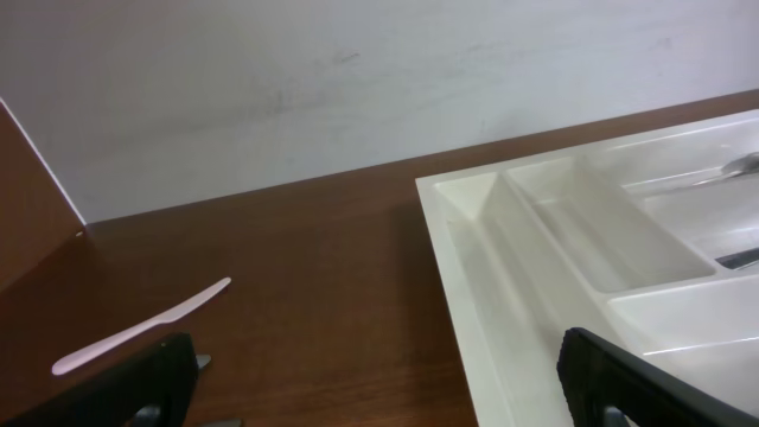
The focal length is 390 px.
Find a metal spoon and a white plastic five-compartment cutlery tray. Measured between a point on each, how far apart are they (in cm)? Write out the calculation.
Metal spoon: pixel (737, 165), depth ≈ 40.6 cm
White plastic five-compartment cutlery tray: pixel (581, 235), depth ≈ 37.2 cm
Gap across the image ≈ 19.9 cm
Depth gap = 40.6 - 37.2 = 3.4 cm
Total distance = √(gap across the image² + depth gap²) = √(19.9² + 3.4²) = 20.2 cm
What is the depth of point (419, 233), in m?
0.431
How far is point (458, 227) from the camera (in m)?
0.422
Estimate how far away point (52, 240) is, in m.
0.608
